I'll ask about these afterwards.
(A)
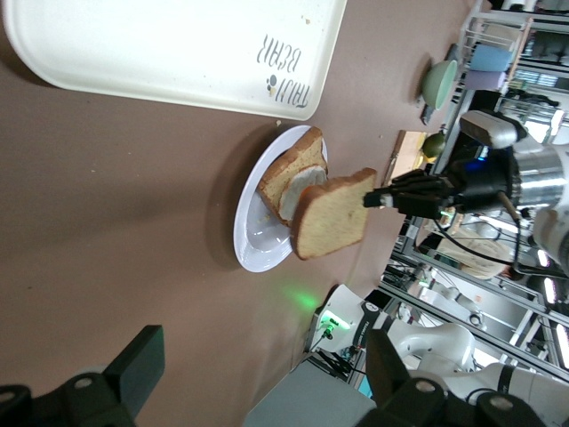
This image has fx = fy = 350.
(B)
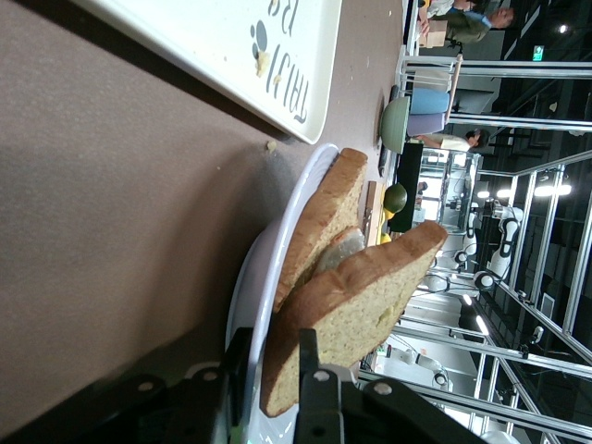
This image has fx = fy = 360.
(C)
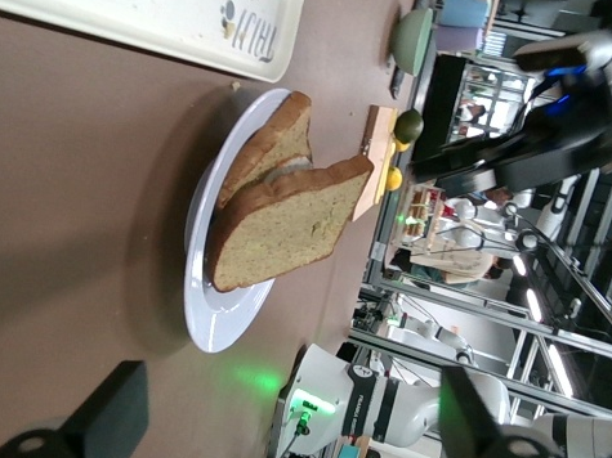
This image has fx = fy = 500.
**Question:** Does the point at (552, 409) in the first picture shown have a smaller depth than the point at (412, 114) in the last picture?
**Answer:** Yes

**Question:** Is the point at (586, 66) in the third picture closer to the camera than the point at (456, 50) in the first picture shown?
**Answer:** Yes

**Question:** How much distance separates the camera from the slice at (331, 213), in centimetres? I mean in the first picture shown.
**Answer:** 49.2 cm

